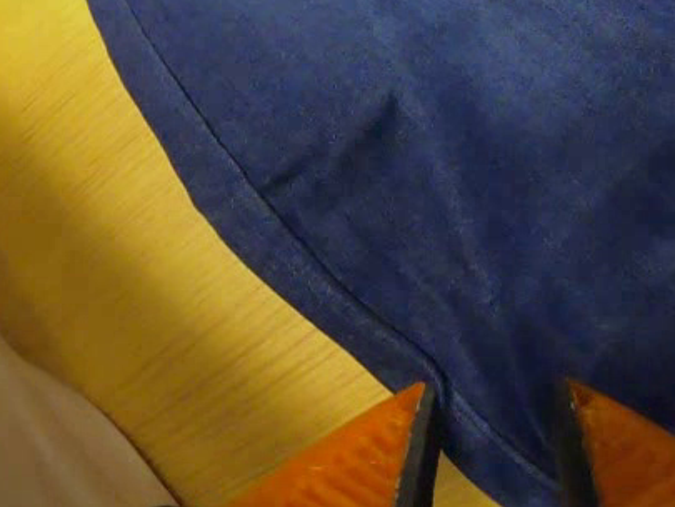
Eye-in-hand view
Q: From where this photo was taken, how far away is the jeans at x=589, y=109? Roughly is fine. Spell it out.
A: One hundred twenty-four millimetres.
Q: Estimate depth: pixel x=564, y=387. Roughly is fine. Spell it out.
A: One hundred twenty-five millimetres.
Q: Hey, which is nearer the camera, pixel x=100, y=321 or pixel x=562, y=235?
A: Pixel x=562, y=235.
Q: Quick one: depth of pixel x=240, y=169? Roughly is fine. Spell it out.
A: One hundred sixty-three millimetres.
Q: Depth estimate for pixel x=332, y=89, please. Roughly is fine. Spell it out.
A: One hundred fifty-two millimetres.
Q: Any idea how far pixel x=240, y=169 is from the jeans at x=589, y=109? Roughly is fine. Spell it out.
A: One hundred five millimetres.
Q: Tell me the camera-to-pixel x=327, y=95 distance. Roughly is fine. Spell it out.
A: One hundred fifty-three millimetres.
